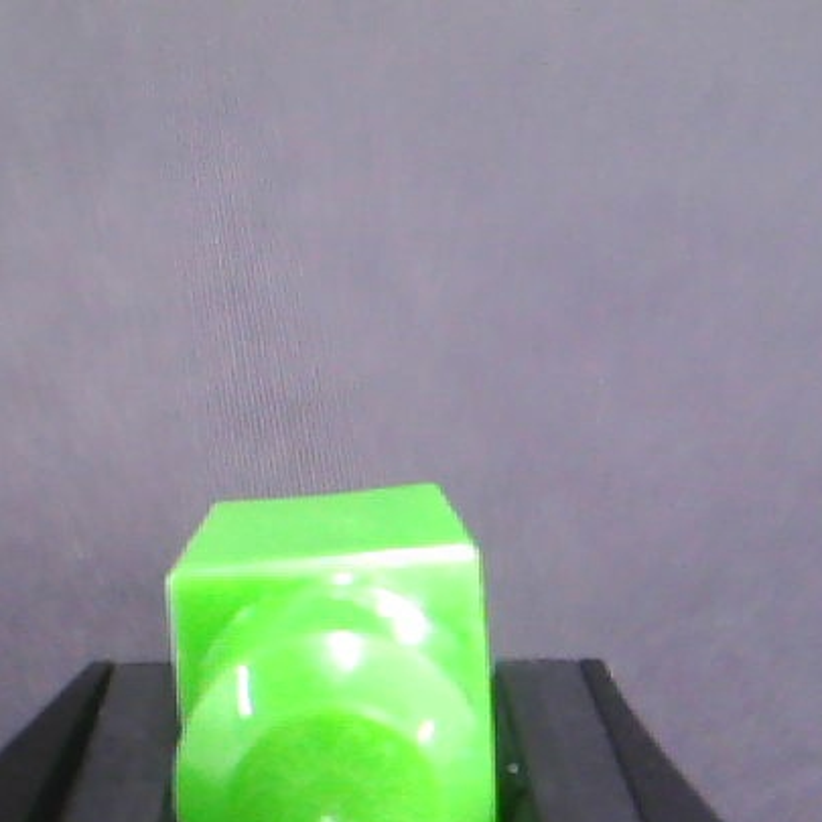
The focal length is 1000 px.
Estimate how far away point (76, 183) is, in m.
0.47
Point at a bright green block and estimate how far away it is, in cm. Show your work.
Position in the image: (337, 802)
Endpoints: (183, 738), (491, 724)
Apparent size = sqrt((491 - 183)^2 + (738 - 724)^2) = 308 px
Real size: about 2.8 cm
Distance = focal length * real size / apparent size = 1000 * 2.8 / 308 = 9.1 cm
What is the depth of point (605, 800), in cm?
8.6
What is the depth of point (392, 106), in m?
0.49
